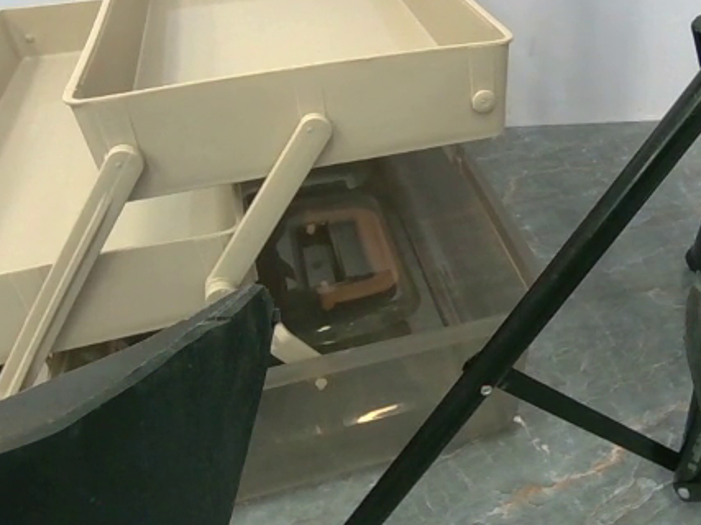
Relative to the camera, the surface at <202, 511> sits at a depth of 12.3 cm.
Measured from the camera, the surface at <358, 294> is 51.9 cm away.
Between the surface at <522, 95> and the surface at <573, 456>, the one more in the foreground is the surface at <573, 456>.
Looking through the camera, the surface at <82, 92> is about 28.0 cm away.
The camera sees the surface at <311, 511> at a depth of 39.1 cm.
Looking through the camera, the surface at <242, 95> is about 27.1 cm away.
